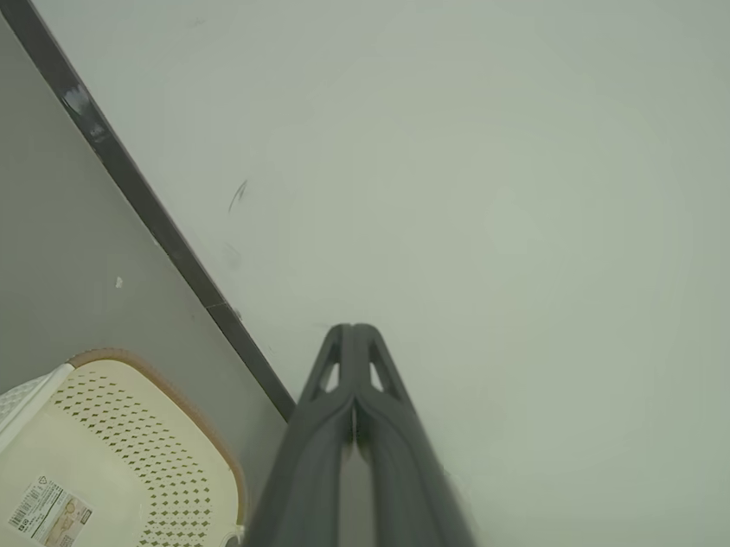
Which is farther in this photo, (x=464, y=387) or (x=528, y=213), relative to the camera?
(x=464, y=387)

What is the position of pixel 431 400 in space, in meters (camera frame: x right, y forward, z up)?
(0.127, 0.789, -0.241)

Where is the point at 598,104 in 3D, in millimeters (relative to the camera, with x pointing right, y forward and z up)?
(244, 435, 177)

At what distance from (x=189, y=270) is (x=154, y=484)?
0.328 m

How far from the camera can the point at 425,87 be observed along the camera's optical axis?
1.550 ft

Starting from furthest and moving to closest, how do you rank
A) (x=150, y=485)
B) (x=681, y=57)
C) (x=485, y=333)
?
(x=485, y=333), (x=150, y=485), (x=681, y=57)

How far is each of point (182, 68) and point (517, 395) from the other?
0.708 metres

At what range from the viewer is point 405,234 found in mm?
592

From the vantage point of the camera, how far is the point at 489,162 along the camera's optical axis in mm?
509

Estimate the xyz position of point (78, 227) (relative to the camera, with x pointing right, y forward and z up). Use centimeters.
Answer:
(-37.4, 54.0, 6.0)

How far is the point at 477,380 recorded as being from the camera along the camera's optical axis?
73.5cm

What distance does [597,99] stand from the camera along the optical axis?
0.433 meters

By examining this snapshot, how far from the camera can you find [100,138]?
57.7 cm

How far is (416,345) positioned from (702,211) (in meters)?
0.432

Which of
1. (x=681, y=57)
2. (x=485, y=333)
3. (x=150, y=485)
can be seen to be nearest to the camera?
(x=681, y=57)

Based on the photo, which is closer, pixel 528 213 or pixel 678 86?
pixel 678 86

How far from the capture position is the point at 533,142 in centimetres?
48.1

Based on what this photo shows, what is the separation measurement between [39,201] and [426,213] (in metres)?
0.486

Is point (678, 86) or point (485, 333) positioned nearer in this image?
point (678, 86)

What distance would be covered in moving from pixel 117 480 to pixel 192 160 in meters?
0.421

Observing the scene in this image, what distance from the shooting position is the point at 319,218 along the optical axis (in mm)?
601

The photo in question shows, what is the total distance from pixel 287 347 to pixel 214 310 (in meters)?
0.145

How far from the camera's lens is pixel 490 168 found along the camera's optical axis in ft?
1.681
